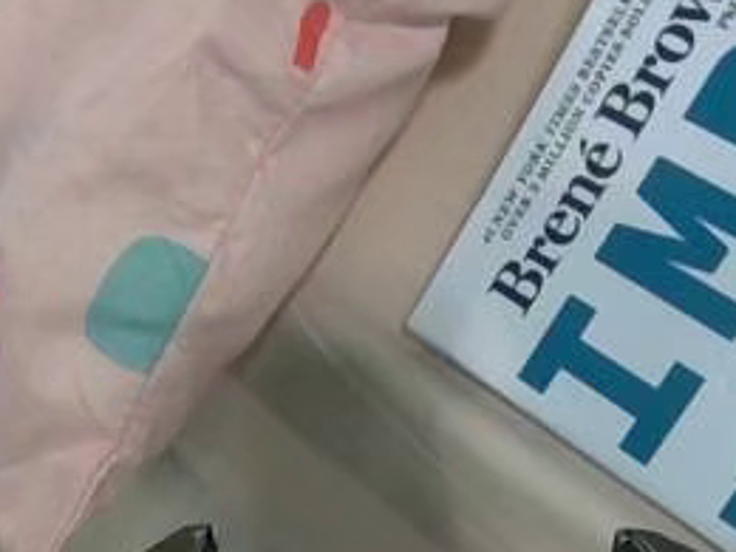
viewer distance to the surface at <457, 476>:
12 inches
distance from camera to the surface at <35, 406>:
11 inches
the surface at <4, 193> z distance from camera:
10 inches
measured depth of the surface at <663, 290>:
11 inches
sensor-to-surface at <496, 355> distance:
12 inches
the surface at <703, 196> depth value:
11 inches
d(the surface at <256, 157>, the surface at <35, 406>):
3 inches
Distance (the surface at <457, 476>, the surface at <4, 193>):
5 inches
